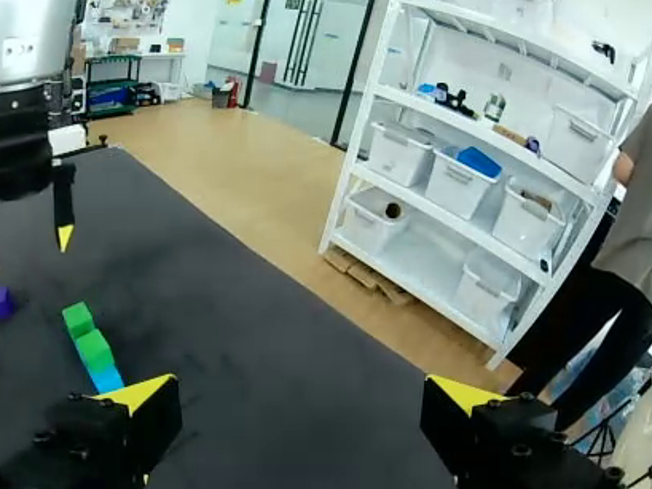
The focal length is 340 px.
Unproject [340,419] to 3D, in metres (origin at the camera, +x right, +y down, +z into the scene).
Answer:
(0.018, 0.200, 0.348)

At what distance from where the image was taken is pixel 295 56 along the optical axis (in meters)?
3.393

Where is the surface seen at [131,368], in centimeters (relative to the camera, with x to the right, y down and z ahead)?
(-22.4, 14.1, 32.3)

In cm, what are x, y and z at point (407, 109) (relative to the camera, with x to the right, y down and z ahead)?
(46.3, -77.3, 177.2)

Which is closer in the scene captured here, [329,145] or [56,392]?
[56,392]

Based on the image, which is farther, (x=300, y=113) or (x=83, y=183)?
(x=300, y=113)

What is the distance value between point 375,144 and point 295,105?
2469 millimetres

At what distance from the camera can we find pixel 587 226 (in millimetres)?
1019

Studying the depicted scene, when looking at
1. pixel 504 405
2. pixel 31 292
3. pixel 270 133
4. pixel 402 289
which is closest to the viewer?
pixel 504 405

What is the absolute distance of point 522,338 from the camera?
1.452m

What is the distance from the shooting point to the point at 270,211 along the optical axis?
214.3 centimetres

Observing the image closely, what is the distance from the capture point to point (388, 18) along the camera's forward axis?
1218 mm

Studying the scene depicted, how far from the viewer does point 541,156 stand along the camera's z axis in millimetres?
1088

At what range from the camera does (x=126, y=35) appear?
3.159 m

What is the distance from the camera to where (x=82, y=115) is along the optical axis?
307.2 cm

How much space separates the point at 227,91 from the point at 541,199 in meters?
3.819

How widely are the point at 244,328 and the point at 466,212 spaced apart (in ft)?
3.953

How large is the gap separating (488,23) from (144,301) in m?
1.526

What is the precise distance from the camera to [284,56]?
11.388 feet

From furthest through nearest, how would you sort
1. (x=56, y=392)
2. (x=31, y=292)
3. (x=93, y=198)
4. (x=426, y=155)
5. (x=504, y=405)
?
(x=426, y=155) > (x=93, y=198) > (x=31, y=292) > (x=56, y=392) > (x=504, y=405)

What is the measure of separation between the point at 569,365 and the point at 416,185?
127.6 cm

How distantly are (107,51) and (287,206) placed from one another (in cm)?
347.9

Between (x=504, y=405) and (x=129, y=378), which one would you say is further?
(x=129, y=378)
